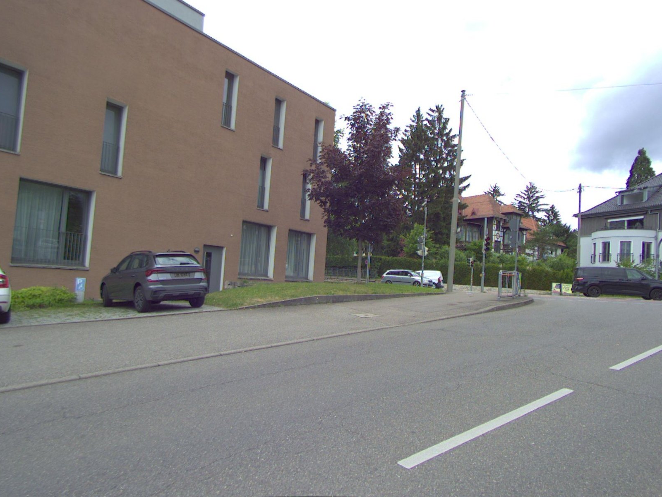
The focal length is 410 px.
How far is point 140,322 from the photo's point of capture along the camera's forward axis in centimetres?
830

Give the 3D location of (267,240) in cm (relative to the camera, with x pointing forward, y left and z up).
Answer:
(2088, 330, 42)

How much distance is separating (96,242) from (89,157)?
2.84m

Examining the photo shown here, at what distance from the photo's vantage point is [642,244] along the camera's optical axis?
47982 millimetres

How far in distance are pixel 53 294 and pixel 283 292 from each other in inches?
271

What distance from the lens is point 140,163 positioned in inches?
597

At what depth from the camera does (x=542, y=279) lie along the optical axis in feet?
133

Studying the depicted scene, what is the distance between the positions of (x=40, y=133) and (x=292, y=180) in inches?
459

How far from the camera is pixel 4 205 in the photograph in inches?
466

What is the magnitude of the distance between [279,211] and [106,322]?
43.7 feet

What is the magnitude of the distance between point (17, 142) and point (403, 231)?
4501 centimetres

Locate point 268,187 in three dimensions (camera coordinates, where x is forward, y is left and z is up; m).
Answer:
(20.39, 3.15, 2.96)

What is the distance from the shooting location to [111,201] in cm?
1431

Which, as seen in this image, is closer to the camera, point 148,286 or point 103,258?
point 148,286

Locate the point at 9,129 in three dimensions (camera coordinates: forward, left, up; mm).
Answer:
(12228, 9984, 3564)

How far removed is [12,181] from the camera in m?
12.0

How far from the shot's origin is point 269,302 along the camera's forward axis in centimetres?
1147

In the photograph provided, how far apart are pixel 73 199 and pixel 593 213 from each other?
58.7 metres

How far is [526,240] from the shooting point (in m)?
75.3

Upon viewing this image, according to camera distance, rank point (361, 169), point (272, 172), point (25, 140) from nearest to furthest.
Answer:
point (25, 140)
point (361, 169)
point (272, 172)

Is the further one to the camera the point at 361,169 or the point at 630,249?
the point at 630,249

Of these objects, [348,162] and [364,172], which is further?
[348,162]

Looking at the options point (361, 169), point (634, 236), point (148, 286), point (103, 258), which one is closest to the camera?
point (148, 286)
